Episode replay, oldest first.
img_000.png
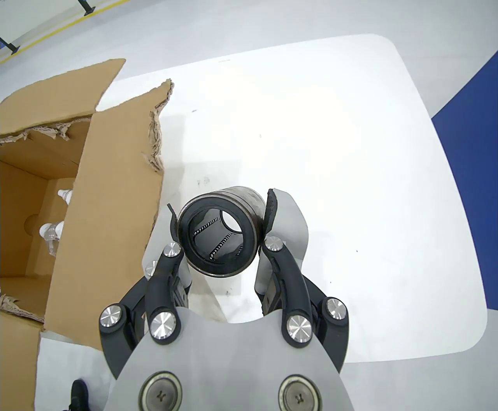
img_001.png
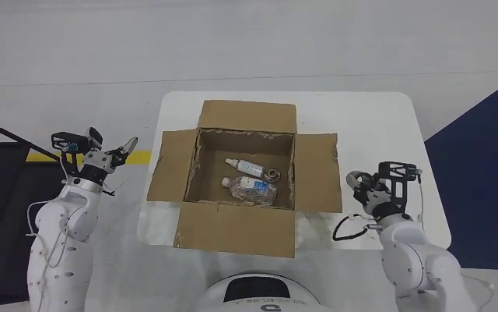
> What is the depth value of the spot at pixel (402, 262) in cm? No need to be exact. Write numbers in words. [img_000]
Twenty-six centimetres.
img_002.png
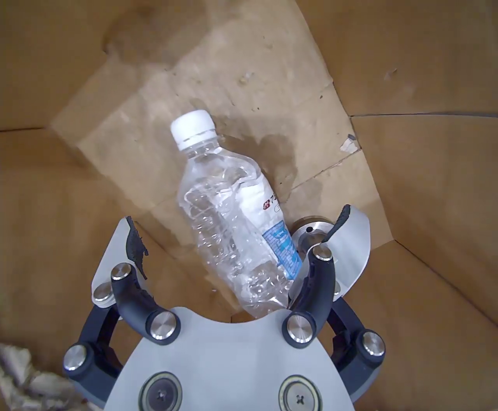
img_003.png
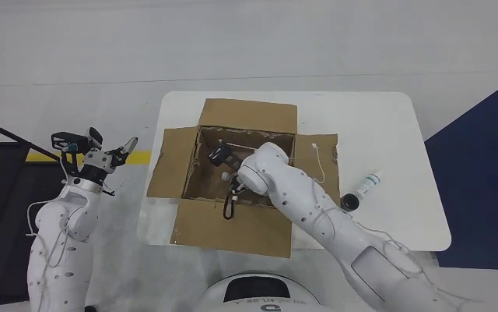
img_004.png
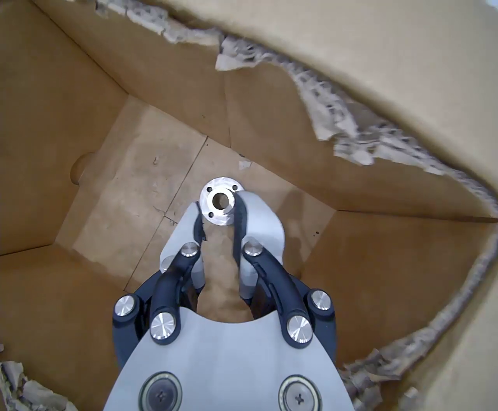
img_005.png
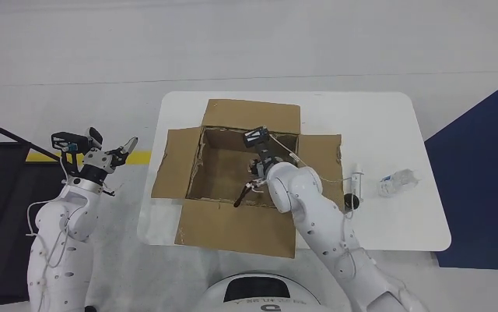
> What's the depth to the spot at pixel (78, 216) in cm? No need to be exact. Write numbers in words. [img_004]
Twenty-four centimetres.
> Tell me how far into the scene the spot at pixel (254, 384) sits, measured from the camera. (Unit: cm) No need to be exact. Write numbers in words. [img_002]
Six centimetres.
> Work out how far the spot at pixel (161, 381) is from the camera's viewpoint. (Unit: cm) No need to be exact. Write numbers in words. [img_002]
Six centimetres.
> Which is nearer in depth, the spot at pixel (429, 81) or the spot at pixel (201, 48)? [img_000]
The spot at pixel (429, 81).
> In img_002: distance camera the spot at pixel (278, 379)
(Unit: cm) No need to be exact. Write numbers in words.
Six centimetres.
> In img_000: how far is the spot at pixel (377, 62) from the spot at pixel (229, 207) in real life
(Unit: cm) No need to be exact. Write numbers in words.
Forty-eight centimetres.
